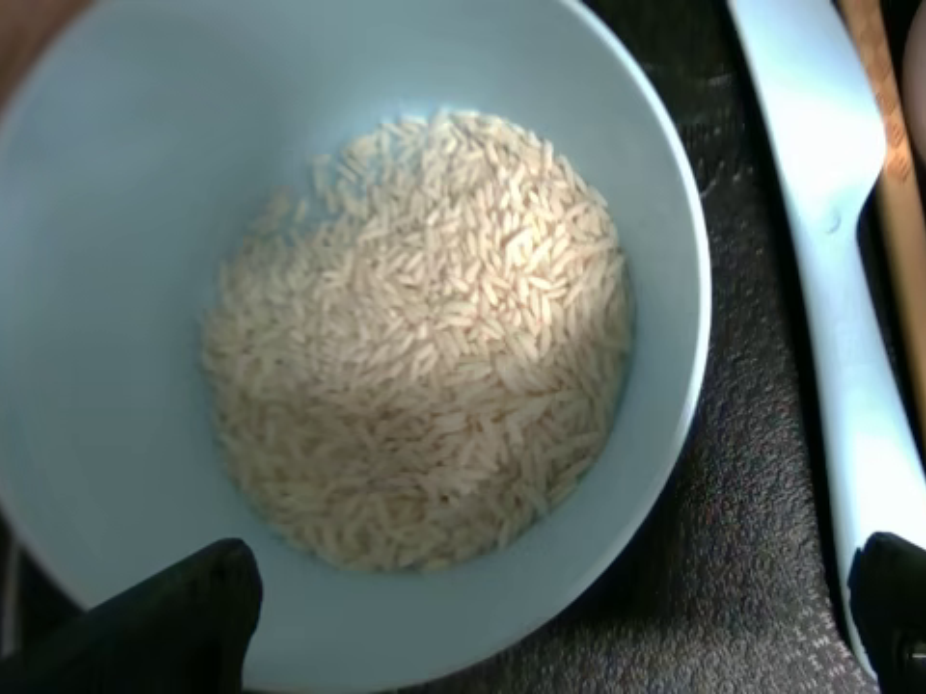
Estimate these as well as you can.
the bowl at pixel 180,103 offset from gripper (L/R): Left 0.071 m.
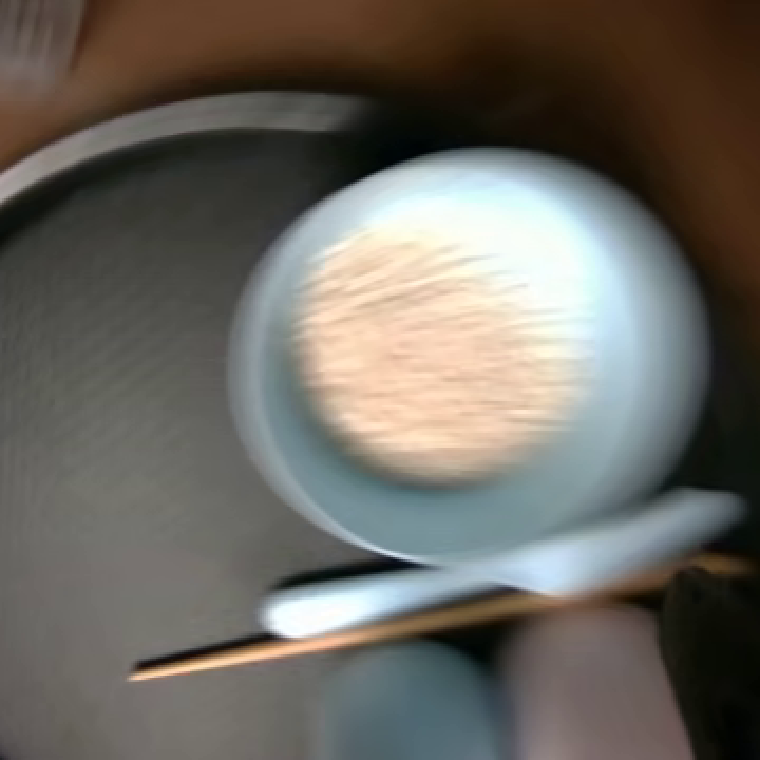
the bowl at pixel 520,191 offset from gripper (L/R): Right 0.059 m.
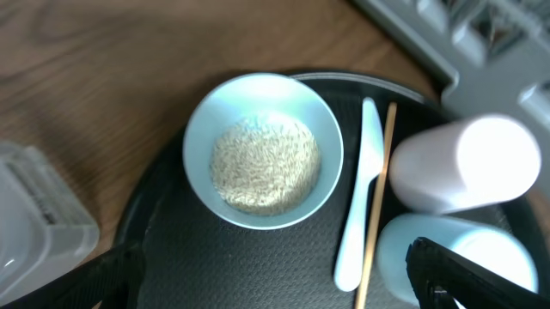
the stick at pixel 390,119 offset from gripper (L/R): Right 0.108 m.
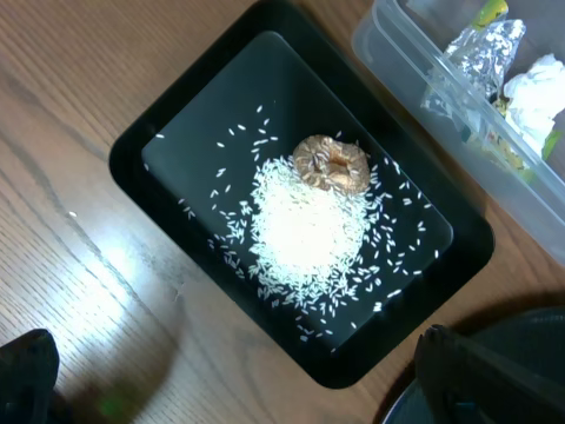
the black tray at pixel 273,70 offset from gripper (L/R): Right 0.029 m.
